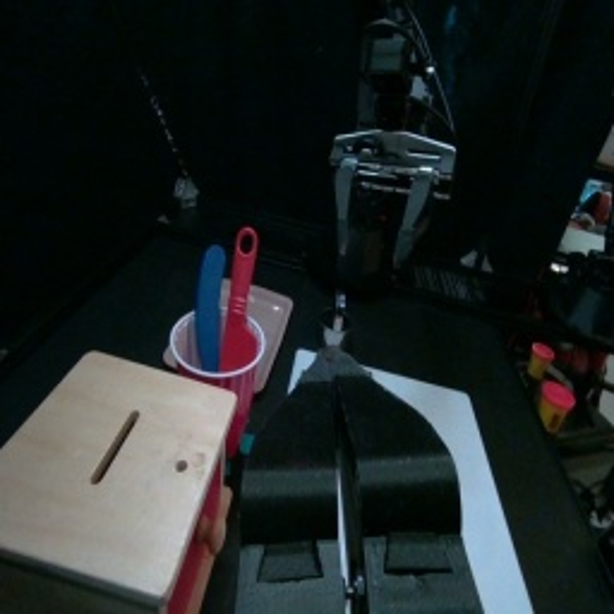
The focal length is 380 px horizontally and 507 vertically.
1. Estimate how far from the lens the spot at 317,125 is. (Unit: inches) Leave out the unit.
32.0
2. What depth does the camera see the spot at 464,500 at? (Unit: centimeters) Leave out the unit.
7.1
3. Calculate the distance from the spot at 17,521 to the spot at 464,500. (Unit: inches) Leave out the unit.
11.0
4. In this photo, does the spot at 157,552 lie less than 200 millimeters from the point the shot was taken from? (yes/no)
no
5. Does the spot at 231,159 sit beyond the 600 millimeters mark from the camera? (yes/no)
yes
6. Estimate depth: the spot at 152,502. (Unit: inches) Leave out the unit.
10.2
